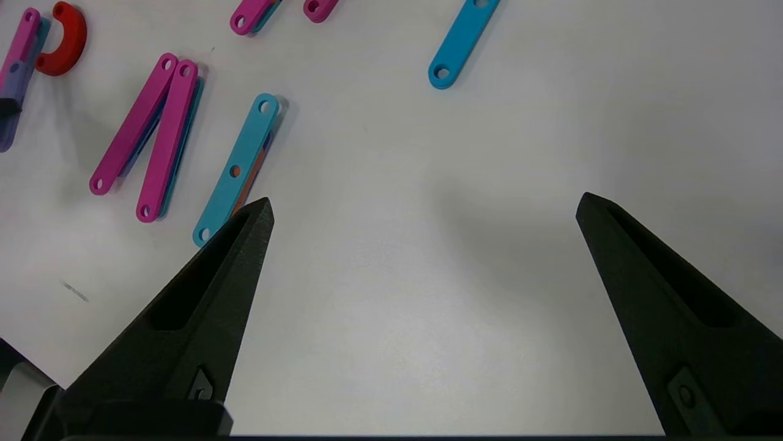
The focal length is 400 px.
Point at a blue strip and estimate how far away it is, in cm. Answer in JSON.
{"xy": [463, 35], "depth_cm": 24.8}
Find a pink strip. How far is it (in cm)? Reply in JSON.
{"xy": [150, 98], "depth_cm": 31.2}
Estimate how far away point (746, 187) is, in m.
0.20
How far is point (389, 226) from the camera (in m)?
0.26
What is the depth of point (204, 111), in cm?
31.0
